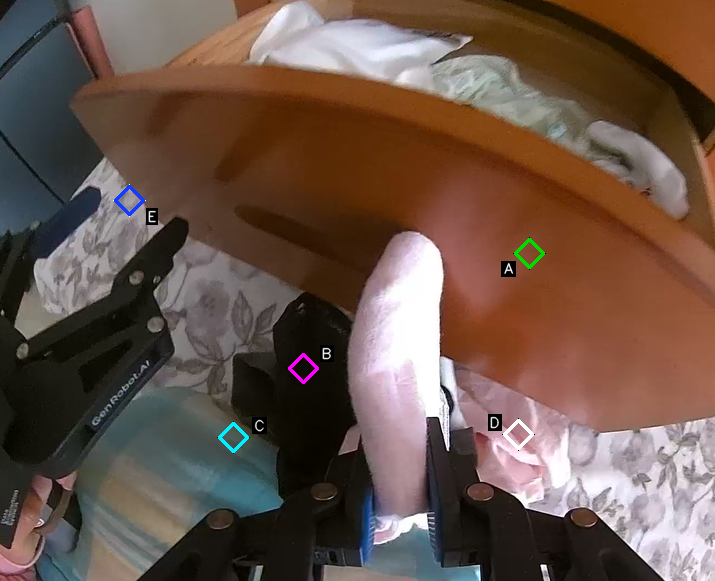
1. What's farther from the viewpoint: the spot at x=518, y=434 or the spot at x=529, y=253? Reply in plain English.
I'd go with the spot at x=518, y=434.
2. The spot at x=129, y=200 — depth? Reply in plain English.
I'd say 44.9 cm.
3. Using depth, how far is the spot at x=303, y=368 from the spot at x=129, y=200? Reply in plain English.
Straight line: 46.5 cm.
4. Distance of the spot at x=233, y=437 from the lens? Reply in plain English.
I'd estimate 18.9 cm.
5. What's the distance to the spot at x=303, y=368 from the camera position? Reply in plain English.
I'd estimate 20.9 cm.
